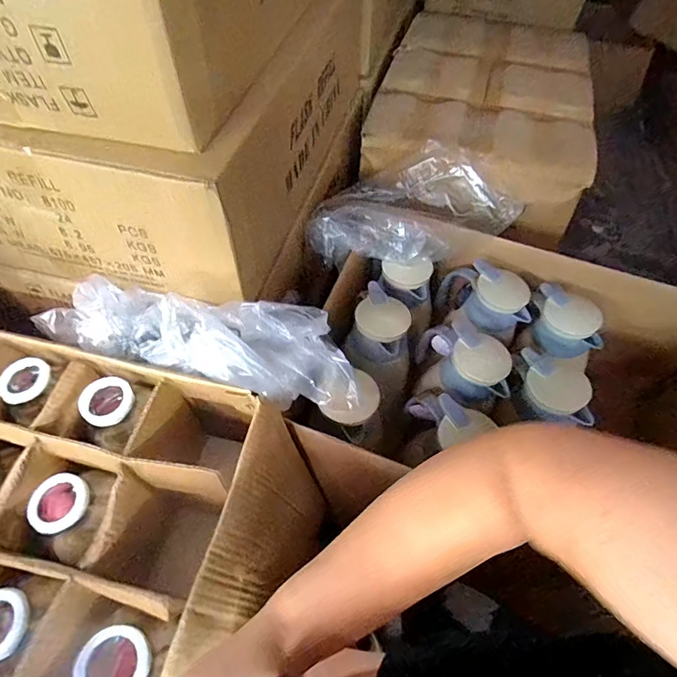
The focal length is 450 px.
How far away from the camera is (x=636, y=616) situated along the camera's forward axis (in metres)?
0.217

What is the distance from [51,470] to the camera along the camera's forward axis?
0.510 metres

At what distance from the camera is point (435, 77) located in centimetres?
105.5

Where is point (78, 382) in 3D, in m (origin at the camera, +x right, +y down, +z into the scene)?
(-0.312, 0.053, 0.545)

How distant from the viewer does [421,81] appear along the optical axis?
3.482 feet

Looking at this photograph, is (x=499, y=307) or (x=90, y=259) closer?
(x=90, y=259)

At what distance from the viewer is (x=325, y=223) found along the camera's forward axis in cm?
69.7

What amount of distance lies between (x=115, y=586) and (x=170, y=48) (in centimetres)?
47.3

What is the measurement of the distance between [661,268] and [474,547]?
1766mm

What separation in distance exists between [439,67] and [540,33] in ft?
1.566

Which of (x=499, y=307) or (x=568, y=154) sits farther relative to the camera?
(x=568, y=154)

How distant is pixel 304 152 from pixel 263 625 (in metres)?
0.617

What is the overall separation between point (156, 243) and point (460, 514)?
42.6 cm

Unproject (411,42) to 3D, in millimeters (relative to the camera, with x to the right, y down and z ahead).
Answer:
(197, -795, 1220)

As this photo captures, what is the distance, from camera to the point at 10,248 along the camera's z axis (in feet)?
1.987

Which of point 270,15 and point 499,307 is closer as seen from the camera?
point 270,15

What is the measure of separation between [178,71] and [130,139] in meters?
0.096

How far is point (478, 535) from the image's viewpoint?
30.0cm

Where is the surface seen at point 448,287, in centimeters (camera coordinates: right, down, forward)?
(20.9, -9.6, 86.5)

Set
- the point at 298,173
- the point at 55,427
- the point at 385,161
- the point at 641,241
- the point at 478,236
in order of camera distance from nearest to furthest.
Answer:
the point at 55,427
the point at 298,173
the point at 478,236
the point at 385,161
the point at 641,241

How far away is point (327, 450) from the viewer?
554mm

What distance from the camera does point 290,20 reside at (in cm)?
60.6

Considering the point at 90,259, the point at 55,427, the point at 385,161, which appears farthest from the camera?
the point at 385,161
